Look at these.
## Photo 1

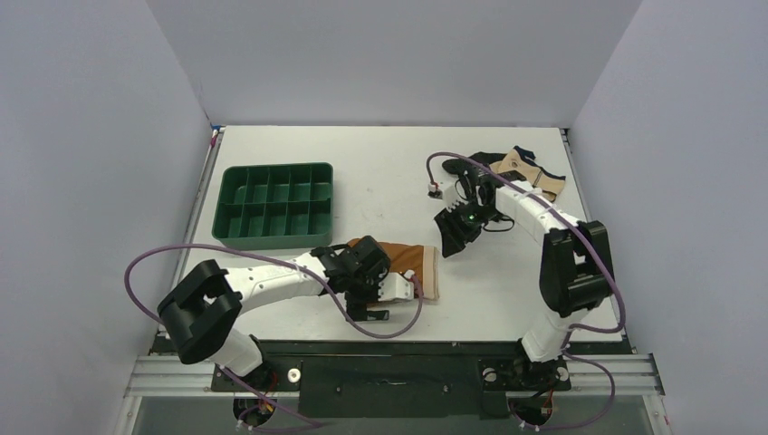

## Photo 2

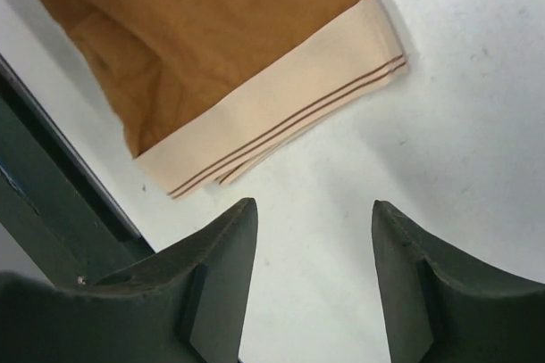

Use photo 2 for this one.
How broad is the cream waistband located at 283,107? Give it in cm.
4.0 centimetres
